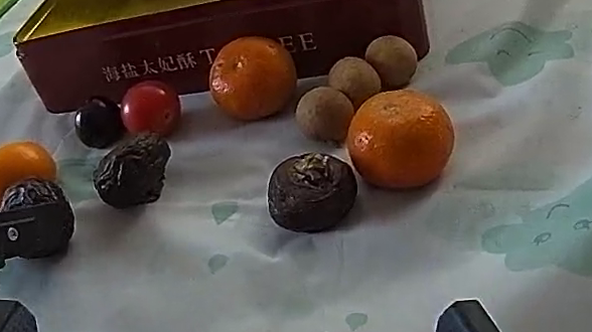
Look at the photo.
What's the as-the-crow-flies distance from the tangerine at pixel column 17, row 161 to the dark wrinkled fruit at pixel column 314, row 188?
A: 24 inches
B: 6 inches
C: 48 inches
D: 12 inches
B
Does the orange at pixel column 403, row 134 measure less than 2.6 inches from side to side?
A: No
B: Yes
B
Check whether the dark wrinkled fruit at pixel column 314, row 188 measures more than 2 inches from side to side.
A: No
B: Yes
A
